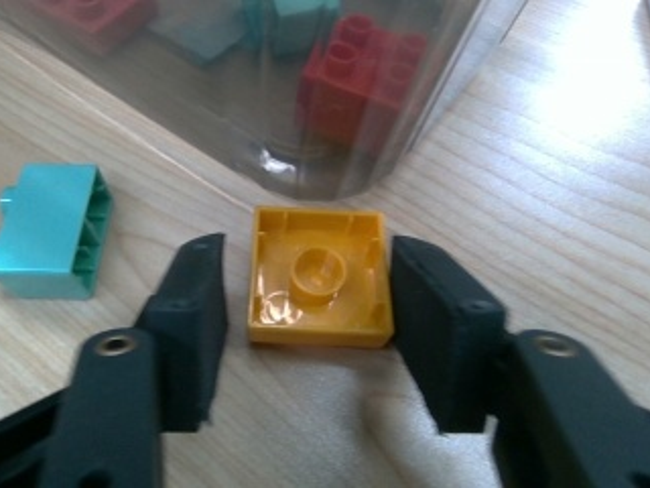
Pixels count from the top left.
Prompt: depth from camera for the orange block at (321, 299)
I need it in centimeters.
Response: 8.8

Prompt: From the image, estimate how long the light-blue plastic brick at (39, 259) really is. I need it in centimeters.
Response: 3.4

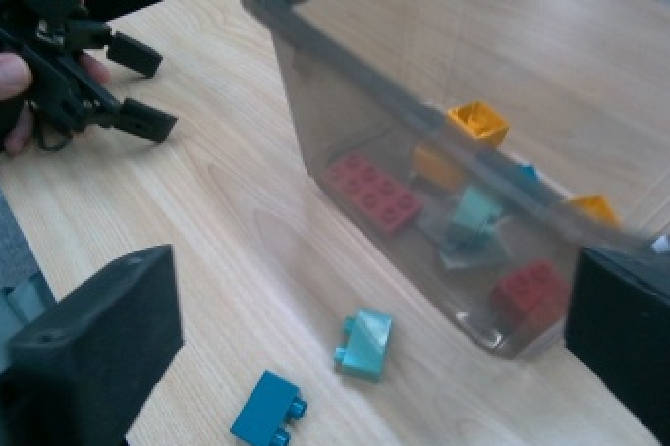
Prompt: depth from camera for the teal plastic brick at (360, 356)
I need it in centimeters.
Response: 21.0

Prompt: From the image, estimate how long the teal plastic brick at (360, 356) really is. I need it in centimeters.
Response: 3.3

